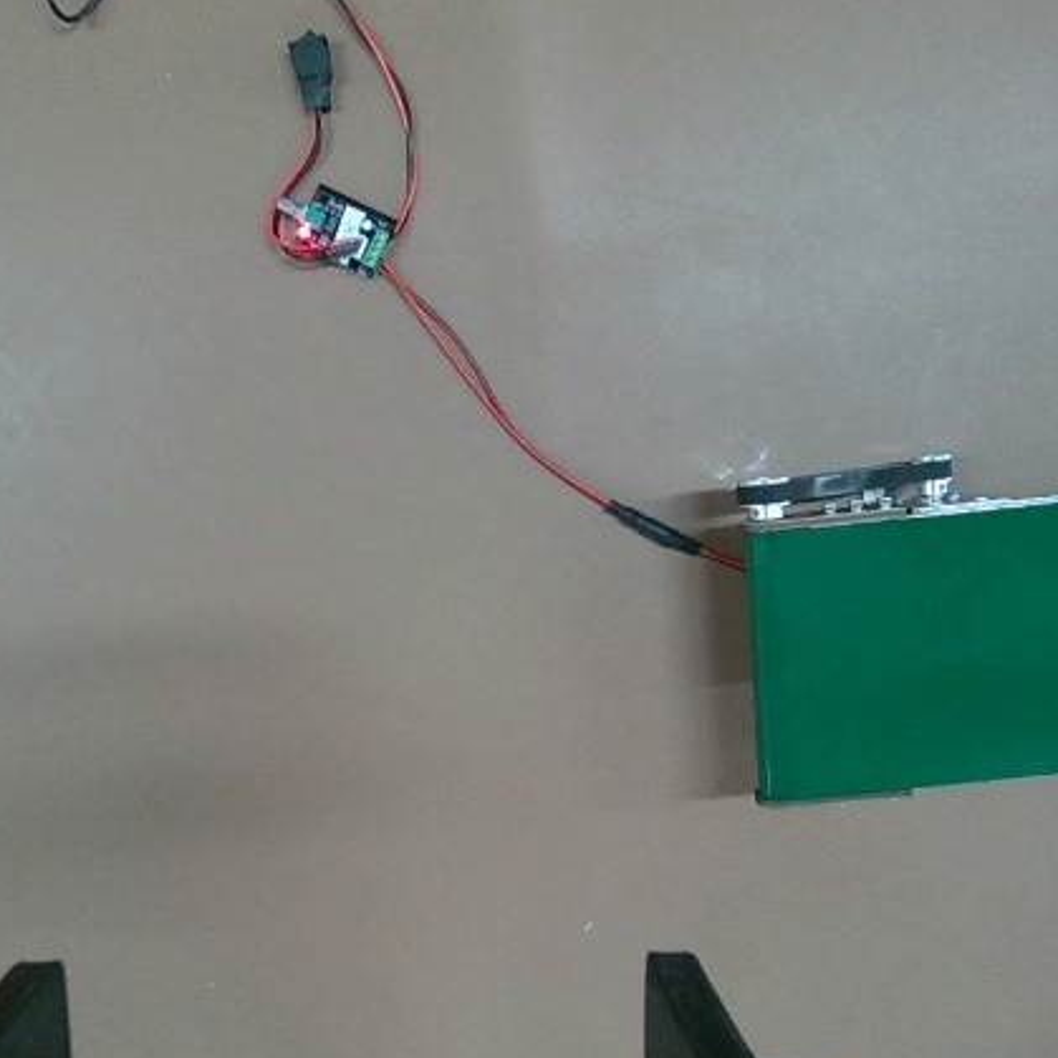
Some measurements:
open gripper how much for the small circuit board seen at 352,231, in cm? roughly 3.4 centimeters
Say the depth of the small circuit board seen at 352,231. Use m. It's roughly 0.543 meters from the lens.
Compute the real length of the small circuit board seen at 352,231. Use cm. Around 5.1 centimeters, longest side.
